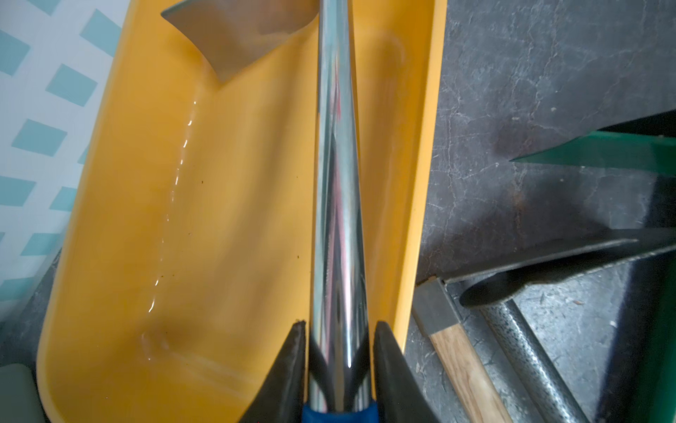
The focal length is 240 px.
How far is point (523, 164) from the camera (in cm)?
19.7
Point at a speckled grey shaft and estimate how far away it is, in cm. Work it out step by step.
Position in the image: (550, 394)
Edges: (518, 375), (548, 357)
Span in pixels = √((548 − 518)² + (375 − 357)²) = 35 px
Actual span ≈ 2.1 cm
Distance = focal length × actual span / span in pixels = 240 × 2.1 / 35 = 14.4 cm
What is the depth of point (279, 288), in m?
0.212
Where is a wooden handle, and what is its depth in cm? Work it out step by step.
Position in the image: (475, 390)
Edges: (454, 388), (485, 371)
Span in pixels = √((485 − 454)² + (388 − 371)²) = 35 px
Actual span ≈ 2.3 cm
Distance = focal length × actual span / span in pixels = 240 × 2.3 / 35 = 15.8 cm
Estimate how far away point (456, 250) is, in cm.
19.7
